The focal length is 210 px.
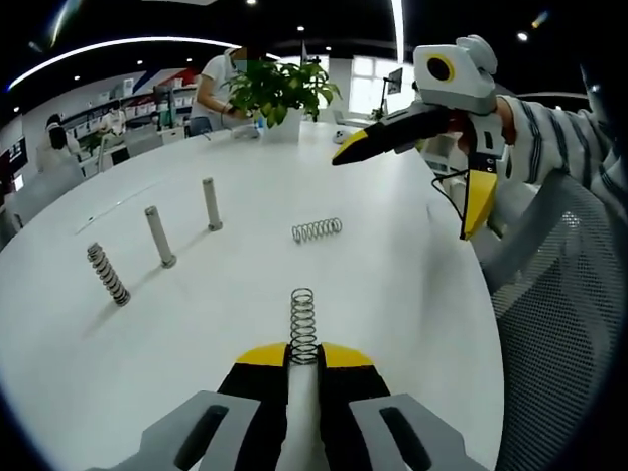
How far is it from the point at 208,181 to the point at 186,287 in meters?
0.105

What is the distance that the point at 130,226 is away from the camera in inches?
8.43

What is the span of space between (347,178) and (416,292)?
0.277 meters

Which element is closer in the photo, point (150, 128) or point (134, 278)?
point (134, 278)

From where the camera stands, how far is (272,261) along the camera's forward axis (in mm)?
185

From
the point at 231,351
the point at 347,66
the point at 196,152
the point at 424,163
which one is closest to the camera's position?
the point at 231,351

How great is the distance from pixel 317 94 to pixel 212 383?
818mm

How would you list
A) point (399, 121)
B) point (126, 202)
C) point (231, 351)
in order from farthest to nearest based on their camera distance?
1. point (126, 202)
2. point (399, 121)
3. point (231, 351)

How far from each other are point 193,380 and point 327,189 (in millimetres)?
306

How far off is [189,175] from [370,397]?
472 mm

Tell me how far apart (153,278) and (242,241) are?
97 millimetres

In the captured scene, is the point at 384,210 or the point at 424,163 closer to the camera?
the point at 384,210

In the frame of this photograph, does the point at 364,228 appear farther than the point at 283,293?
Yes

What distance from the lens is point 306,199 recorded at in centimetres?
29.7

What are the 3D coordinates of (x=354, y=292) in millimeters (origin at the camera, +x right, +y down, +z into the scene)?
(32, 44, 161)

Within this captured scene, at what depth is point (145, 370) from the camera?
82mm

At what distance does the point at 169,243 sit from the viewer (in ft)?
0.633

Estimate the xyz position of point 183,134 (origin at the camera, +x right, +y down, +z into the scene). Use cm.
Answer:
(-192.8, -155.6, 251.4)

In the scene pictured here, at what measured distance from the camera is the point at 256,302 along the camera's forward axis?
145 millimetres

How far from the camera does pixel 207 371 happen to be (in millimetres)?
95

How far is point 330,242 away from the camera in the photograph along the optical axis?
8.51 inches

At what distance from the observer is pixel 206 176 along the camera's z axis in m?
0.373

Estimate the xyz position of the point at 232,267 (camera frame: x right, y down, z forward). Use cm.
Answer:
(-7.1, 2.7, 17.4)
